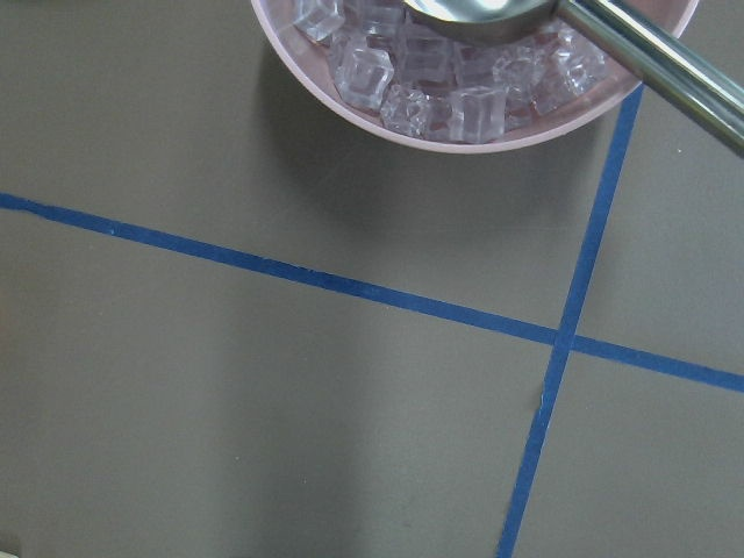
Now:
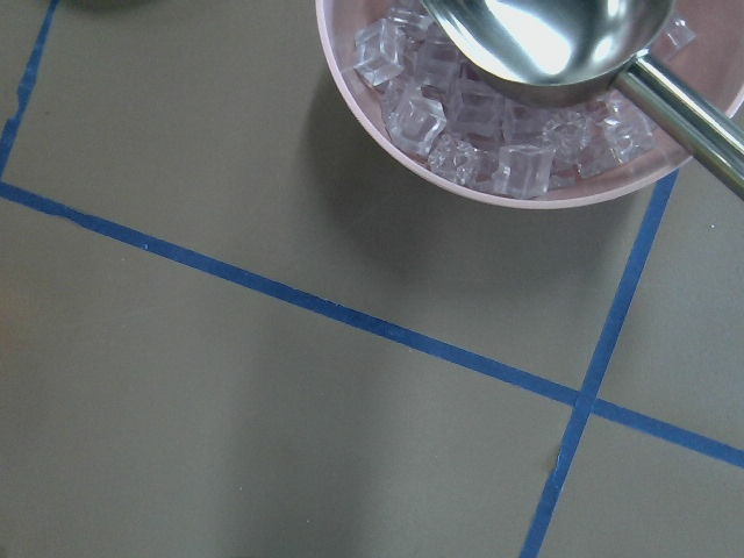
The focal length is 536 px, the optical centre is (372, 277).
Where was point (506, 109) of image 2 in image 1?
[455, 51]
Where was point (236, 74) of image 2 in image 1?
[179, 44]
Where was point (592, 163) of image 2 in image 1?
[547, 98]
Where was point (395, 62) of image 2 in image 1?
[335, 13]
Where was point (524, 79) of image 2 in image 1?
[468, 18]
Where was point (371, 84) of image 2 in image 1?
[314, 39]
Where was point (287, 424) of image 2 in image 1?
[274, 392]
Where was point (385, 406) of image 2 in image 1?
[368, 364]
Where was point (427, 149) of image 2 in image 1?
[378, 102]
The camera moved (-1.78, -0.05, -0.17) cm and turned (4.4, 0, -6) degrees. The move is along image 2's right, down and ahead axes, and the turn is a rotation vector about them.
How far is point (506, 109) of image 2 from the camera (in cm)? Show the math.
Match in image 1: (455, 51)
Lens distortion: small
Corrected for the turn = (455, 51) rotated by (-4.4, 0, 6) degrees = (473, 107)
Parallax in x = 473 - 506 = -33 px
Pixels from centre = 473 - 372 = 101 px
Depth = (focal length × move right - pixels from centre × move ahead) / parallax = (536 × (-1.78) - 101 × (-0.17)) / (-33) = (-954.08 - (-17.17)) / (-33) = -936.91 / (-33) = 28.4 cm
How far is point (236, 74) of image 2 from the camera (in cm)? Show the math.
Match in image 1: (179, 44)
Lens distortion: small
Corrected for the turn = (179, 44) rotated by (-4.4, 0, 6) degrees = (207, 73)
Parallax in x = 207 - 236 = -29 px
Pixels from centre = 207 - 372 = -165 px
Depth = (focal length × move right - pixels from centre × move ahead) / parallax = (536 × (-1.78) - (-165) × (-0.17)) / (-29) = (-954.08 - 28.05) / (-29) = -982.13 / (-29) = 33.9 cm
